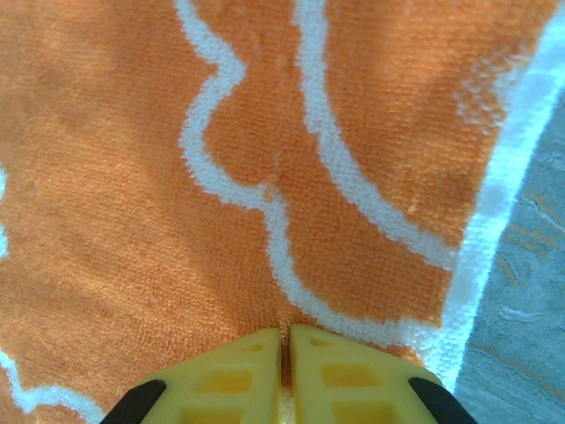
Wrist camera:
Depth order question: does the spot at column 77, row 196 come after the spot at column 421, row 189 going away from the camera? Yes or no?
yes
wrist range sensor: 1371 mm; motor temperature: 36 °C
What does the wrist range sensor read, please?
1371 mm
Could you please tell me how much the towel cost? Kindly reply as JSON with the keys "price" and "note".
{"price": null, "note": "The photo can't show what the towel cost."}
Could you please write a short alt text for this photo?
A yellow gripper points at an orange towel with pale wavy lines, lying on a grayish-blue surface.
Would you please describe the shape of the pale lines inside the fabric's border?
They are curved, and some are wavy with rounded, scallop-like bumps.
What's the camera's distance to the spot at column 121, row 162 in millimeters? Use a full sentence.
The scene depth at the spot at column 121, row 162 is 104 millimeters.
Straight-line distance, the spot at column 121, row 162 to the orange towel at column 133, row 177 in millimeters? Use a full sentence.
In the real scene, the spot at column 121, row 162 and the orange towel at column 133, row 177 are separated by 6 millimeters, point to point.
